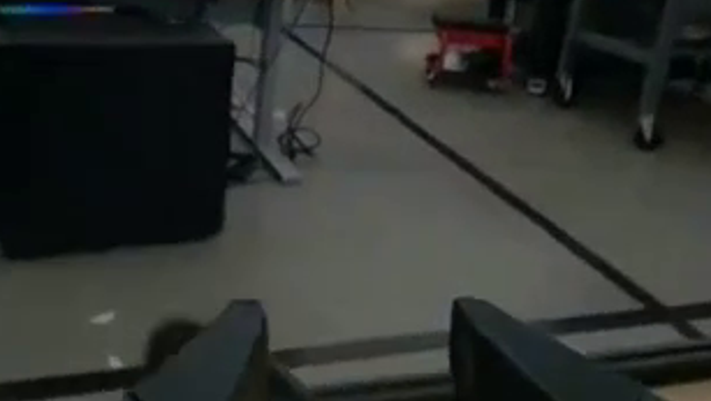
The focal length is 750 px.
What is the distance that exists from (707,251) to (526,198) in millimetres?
614

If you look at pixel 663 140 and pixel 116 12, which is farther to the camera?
pixel 663 140

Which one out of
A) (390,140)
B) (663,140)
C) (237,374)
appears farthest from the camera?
(663,140)

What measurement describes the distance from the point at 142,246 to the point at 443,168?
4.364 feet

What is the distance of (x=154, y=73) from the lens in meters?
1.900

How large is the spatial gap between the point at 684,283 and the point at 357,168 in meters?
1.197

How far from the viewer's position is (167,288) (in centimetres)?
195.7

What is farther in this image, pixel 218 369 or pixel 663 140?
pixel 663 140

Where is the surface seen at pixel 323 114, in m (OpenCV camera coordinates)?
(-0.158, -0.394, 3.460)

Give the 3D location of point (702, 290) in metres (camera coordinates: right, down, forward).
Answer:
(1.026, 0.269, 2.310)

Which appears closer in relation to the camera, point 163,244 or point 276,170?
point 163,244

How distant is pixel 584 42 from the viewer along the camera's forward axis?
3789 millimetres

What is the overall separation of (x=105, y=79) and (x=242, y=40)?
1.091 metres

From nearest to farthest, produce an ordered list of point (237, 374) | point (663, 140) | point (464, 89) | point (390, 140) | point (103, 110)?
point (237, 374), point (103, 110), point (390, 140), point (663, 140), point (464, 89)

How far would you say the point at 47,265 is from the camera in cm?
198.9

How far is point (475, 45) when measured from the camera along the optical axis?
162.25 inches

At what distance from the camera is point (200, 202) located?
7.022 ft

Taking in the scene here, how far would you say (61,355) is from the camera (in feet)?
5.412

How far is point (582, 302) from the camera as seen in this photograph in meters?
2.172

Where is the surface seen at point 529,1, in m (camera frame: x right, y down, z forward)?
(0.928, -1.078, 4.145)

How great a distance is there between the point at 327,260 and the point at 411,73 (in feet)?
7.422

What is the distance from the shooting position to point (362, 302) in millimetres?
2024

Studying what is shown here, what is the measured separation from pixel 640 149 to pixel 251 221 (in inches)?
77.84
